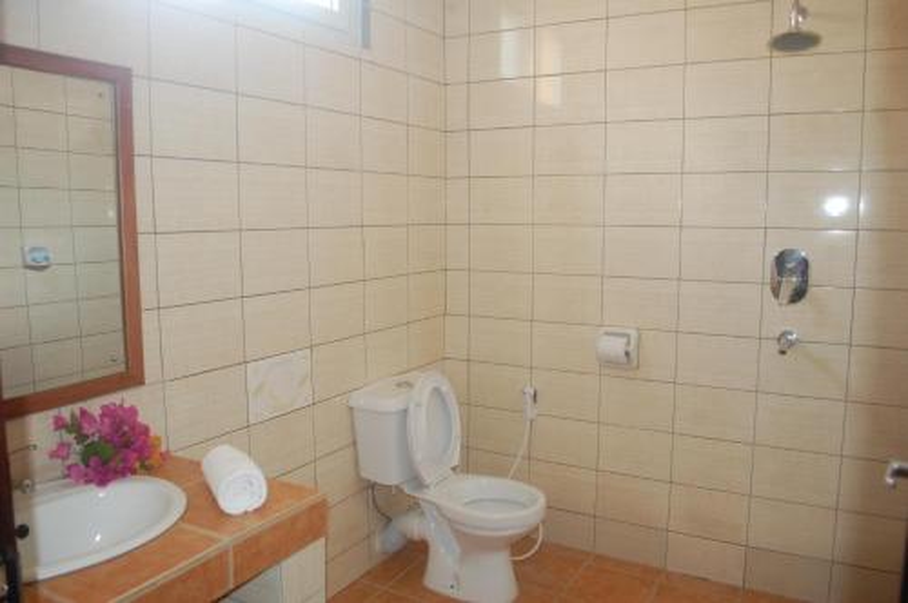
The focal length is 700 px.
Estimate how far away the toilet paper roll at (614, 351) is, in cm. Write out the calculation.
Edge pixels: (596, 349), (631, 349)
Actual size ~ 14.2 cm
Size in the image = 631 - 596 = 35 px
Distance from the camera = focal length * actual size / size in the image = 700 * 14.2 / 35 = 284.0 cm
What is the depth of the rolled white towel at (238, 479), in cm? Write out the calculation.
Edge pixels: (218, 445), (251, 512)
Actual size ~ 17.3 cm
Size in the image = sqrt((251 - 218)**2 + (512 - 445)**2) = 75 px
Distance from the camera = focal length * actual size / size in the image = 700 * 17.3 / 75 = 161.5 cm
